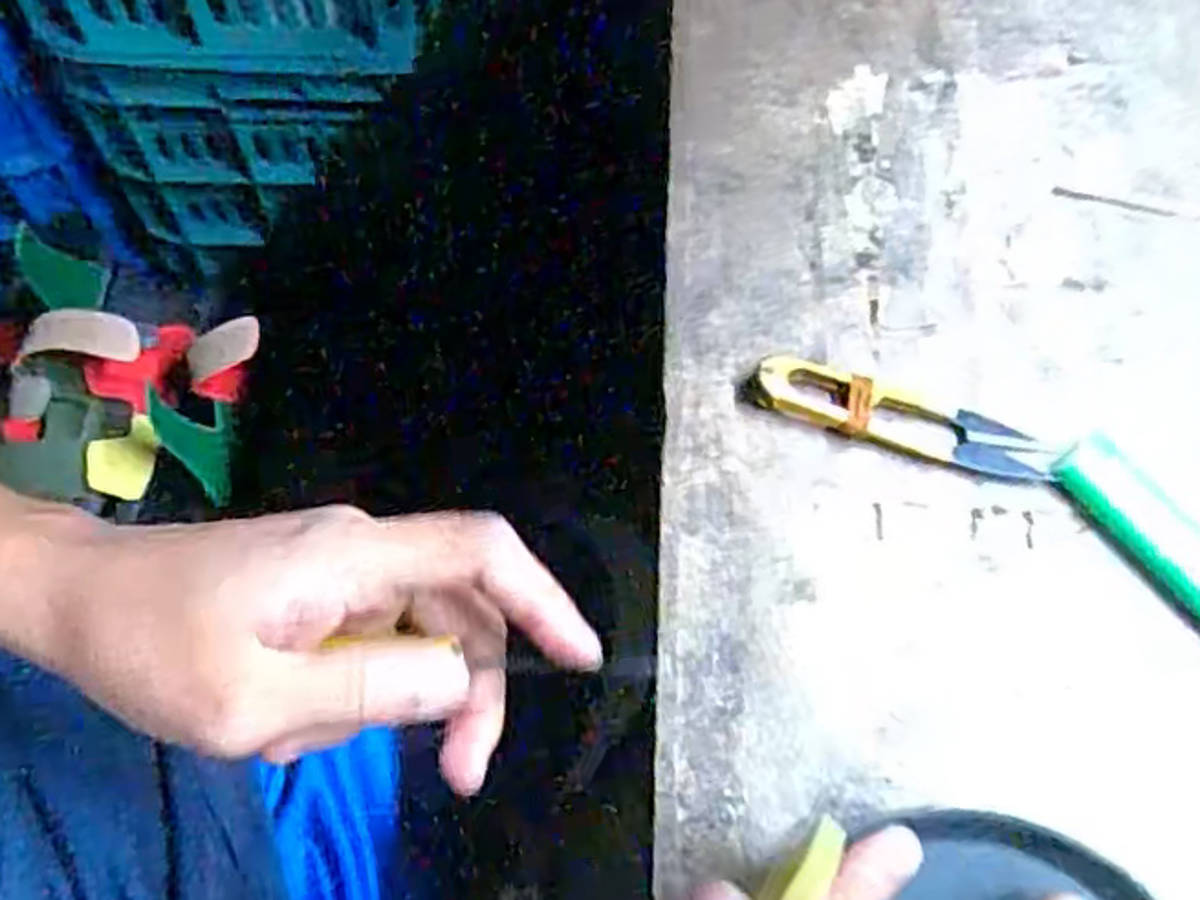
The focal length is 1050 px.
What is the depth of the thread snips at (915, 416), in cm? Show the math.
Edge pixels: (749, 372), (1051, 473)
Actual span ≈ 10.8 cm
Span in pixels = √((1051 - 749)² + (473 - 372)²) = 318 px
Distance = focal length × actual span / span in pixels = 1050 × 10.8 / 318 = 35.7 cm
